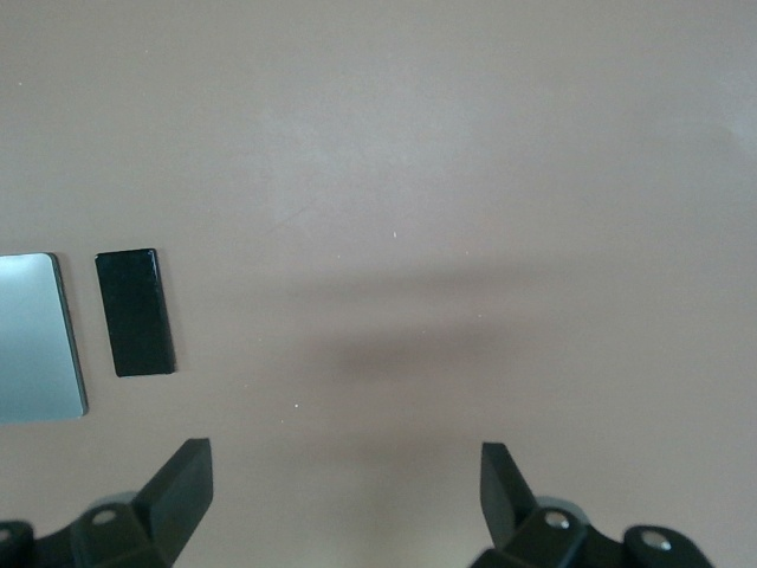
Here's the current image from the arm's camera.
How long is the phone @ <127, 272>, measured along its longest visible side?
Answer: 15.4 centimetres
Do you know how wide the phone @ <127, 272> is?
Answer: 7.5 centimetres
